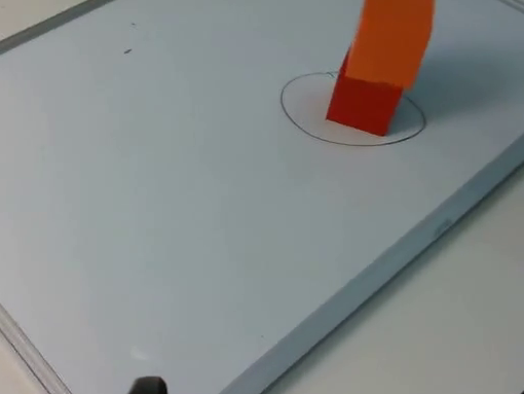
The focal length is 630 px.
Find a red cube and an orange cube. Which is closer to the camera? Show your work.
Red cube: at (362, 103), depth: about 49.7 cm
Orange cube: at (390, 32), depth: about 44.8 cm
Comparison: 44.8 < 49.7
Closer to the camera: orange cube
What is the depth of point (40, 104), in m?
0.534
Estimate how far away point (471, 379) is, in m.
0.400
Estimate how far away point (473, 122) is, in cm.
53.0
